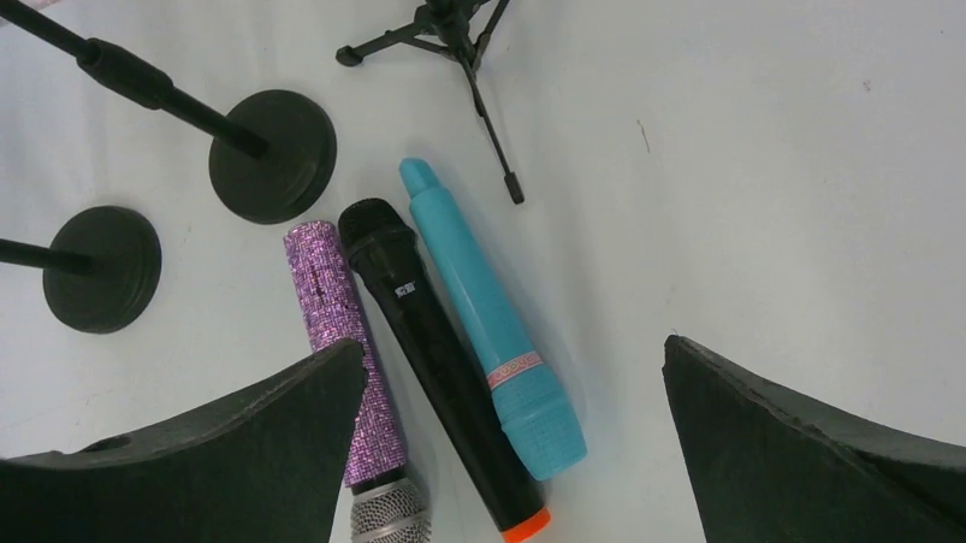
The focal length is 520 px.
the tripod stand seen at 463,37 horizontal side vs hand: left
jaw tips to the tripod stand seen at 463,37 forward along the tool axis: 253 millimeters
